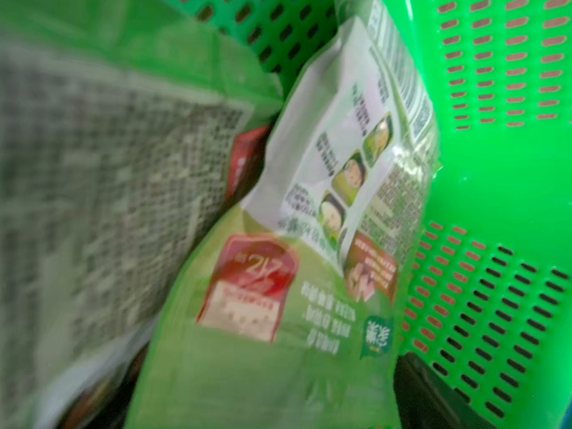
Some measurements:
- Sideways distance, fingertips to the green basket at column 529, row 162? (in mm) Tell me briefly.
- 131 mm to the right or so.
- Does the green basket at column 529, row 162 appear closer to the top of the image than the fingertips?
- Yes.
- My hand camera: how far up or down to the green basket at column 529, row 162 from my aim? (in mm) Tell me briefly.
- Around 43 mm up, I think.
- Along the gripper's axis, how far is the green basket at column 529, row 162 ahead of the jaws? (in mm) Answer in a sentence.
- It's 88 mm.
